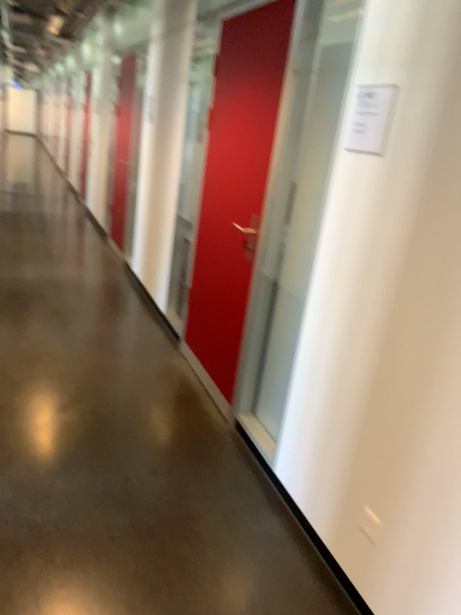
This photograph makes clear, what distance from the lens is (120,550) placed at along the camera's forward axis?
1891 millimetres

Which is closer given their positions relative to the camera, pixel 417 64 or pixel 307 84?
pixel 417 64

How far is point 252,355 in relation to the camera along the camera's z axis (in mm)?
2693

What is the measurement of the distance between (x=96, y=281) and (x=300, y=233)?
116 inches

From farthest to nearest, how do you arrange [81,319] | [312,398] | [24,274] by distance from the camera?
[24,274]
[81,319]
[312,398]

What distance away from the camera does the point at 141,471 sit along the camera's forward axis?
2.33 metres

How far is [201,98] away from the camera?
3.62m

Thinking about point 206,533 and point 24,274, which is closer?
point 206,533

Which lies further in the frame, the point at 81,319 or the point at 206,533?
the point at 81,319

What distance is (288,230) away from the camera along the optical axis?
248 cm

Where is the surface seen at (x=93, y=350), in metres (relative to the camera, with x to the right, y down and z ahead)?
(-0.92, 0.34, 3.47)

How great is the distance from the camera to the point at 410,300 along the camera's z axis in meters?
1.58

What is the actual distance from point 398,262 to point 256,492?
4.17 feet

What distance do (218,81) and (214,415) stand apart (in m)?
1.80

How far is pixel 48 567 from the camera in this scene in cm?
177

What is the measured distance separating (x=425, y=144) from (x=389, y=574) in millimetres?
1320

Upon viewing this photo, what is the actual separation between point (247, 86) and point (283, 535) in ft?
6.75

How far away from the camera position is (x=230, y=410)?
288cm

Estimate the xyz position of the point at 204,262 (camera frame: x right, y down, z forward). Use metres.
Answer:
(-0.14, -0.22, 2.91)

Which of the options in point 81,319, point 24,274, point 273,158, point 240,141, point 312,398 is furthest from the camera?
point 24,274

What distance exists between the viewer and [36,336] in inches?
138

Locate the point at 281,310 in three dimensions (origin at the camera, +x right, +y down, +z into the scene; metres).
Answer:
(0.25, 0.04, 2.52)

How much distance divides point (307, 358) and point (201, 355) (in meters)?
1.19
